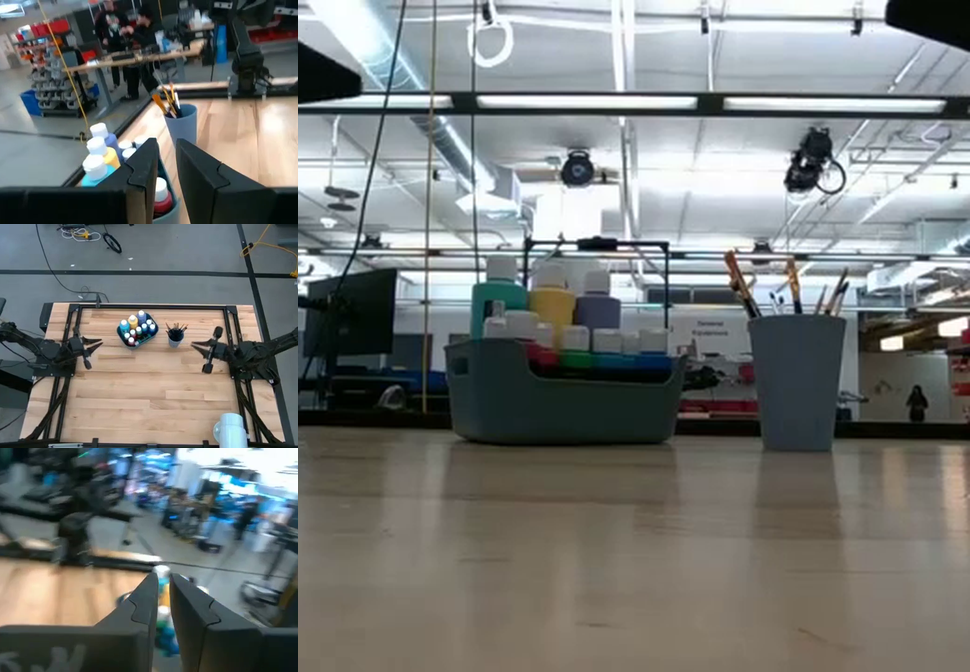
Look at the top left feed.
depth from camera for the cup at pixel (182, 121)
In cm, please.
44.8 centimetres.

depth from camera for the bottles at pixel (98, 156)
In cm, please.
28.2 centimetres.

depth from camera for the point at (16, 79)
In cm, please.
505.1 centimetres.

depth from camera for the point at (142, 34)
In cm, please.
272.0 centimetres.

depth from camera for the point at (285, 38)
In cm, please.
388.2 centimetres.

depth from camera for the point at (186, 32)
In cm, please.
211.5 centimetres.

